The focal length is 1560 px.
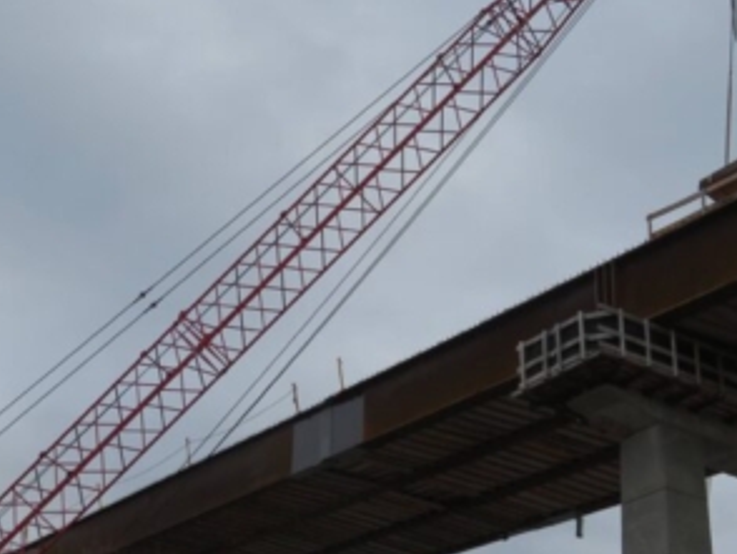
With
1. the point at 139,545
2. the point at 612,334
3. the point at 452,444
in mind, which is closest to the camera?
the point at 612,334

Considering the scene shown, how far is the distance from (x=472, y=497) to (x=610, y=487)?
4326 millimetres

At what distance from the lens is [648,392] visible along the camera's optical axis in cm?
3825

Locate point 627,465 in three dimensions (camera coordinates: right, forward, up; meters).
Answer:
(6.34, 39.08, -4.61)

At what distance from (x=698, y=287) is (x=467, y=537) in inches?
738

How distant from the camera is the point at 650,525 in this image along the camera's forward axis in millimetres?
37606

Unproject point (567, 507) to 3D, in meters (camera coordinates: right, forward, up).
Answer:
(6.11, 49.00, -7.10)

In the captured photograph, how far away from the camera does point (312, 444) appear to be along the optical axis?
4635 centimetres

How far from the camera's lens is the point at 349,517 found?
2022 inches

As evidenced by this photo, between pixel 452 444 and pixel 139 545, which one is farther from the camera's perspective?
pixel 139 545

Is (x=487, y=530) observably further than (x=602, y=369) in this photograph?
Yes

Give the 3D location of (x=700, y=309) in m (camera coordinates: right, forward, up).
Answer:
(7.63, 36.67, -0.74)

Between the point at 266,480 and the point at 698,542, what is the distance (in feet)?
49.4

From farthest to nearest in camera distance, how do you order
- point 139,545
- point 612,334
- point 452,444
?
point 139,545 → point 452,444 → point 612,334

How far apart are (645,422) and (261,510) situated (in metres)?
16.3

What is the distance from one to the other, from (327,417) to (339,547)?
1008cm

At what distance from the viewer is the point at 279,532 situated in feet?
175

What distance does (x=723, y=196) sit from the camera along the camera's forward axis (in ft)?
129

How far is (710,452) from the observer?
40.1m

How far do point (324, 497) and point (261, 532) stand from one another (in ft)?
15.9

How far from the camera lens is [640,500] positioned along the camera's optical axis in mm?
38365

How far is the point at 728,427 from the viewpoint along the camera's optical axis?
131ft

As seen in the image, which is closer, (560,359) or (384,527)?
(560,359)
